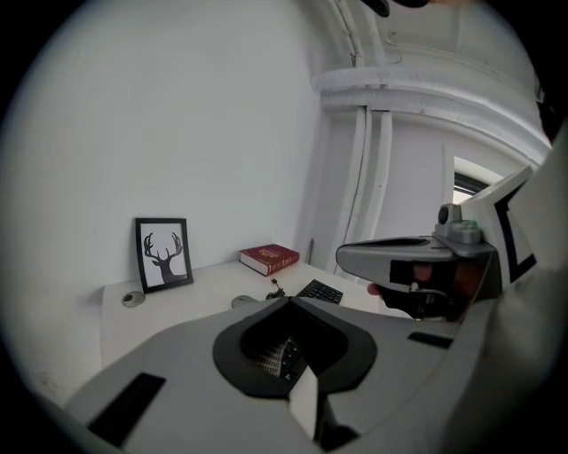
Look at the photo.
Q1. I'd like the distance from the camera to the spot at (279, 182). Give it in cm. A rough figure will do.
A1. approx. 70 centimetres

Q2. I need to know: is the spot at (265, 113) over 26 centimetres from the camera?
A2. yep

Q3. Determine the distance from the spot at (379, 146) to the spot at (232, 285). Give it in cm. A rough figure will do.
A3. approx. 119 centimetres

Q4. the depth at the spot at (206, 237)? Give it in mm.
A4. approx. 445 millimetres

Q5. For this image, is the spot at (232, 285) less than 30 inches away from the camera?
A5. yep

